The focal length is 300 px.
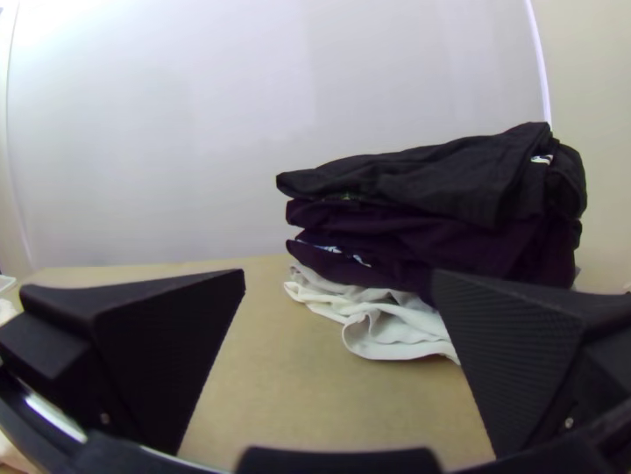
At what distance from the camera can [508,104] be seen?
0.567 m

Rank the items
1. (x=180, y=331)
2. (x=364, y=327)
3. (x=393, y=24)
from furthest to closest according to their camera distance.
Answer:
(x=393, y=24)
(x=364, y=327)
(x=180, y=331)

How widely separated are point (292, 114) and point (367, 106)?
0.166 m

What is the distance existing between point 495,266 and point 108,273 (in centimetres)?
73.8

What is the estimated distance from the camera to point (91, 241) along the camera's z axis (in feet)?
2.523

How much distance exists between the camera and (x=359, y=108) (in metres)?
0.605

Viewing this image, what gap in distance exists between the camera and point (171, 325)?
0.066 m

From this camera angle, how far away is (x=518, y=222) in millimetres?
184

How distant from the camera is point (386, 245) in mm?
278

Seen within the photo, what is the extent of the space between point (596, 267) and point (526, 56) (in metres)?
0.563

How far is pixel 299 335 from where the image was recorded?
13.00 inches

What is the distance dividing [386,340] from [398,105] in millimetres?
515

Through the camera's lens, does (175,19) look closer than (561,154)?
No

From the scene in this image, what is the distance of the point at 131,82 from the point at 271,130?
42.2 centimetres

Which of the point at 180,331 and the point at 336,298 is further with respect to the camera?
the point at 336,298

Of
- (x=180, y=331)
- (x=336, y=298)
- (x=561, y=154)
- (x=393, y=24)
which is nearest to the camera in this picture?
(x=180, y=331)

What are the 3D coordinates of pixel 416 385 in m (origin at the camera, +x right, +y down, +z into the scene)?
(0.083, 0.131, 0.227)

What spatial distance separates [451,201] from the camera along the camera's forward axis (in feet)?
0.685

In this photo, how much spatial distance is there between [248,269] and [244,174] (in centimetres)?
25.0

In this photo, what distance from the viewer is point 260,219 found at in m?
0.700

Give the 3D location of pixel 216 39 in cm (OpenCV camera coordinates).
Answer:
(-24.3, -44.8, 56.6)

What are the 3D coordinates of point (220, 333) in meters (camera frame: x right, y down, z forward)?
(-0.030, 0.030, 0.088)

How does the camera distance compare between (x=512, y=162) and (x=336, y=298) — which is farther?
(x=336, y=298)
